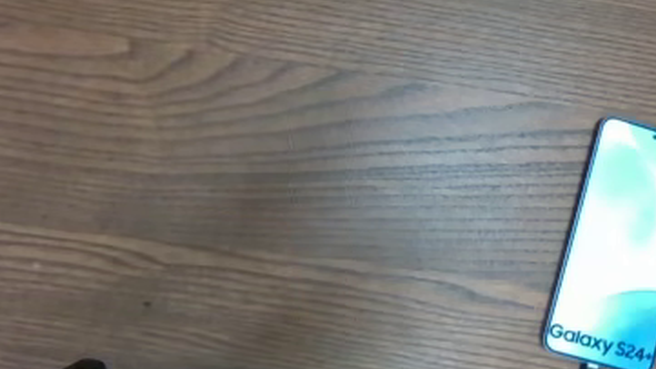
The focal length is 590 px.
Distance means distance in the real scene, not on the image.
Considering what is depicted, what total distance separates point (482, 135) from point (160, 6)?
0.719 feet

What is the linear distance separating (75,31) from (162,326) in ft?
0.622

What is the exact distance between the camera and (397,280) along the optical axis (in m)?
0.372

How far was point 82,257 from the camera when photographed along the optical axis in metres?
0.380

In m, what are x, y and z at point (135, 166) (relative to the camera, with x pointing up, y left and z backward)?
(0.011, 0.117, -0.382)

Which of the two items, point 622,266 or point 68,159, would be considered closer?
point 622,266

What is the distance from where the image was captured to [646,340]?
354mm

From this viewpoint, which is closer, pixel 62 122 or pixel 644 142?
pixel 644 142

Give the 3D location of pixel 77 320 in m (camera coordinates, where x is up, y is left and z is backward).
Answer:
(-0.083, 0.150, -0.378)

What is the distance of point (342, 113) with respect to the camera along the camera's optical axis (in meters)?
0.379

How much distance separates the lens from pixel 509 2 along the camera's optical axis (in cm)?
37.8

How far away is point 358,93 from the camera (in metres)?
0.379

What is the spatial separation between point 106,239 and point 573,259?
29.1 cm

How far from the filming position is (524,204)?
1.218 ft

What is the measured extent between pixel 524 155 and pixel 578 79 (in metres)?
0.064

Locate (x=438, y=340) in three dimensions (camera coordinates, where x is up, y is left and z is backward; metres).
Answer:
(-0.099, -0.071, -0.369)

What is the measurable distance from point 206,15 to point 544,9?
219mm

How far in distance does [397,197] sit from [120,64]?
0.191 metres

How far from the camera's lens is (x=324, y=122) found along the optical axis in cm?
37.9

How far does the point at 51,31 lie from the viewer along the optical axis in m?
0.388
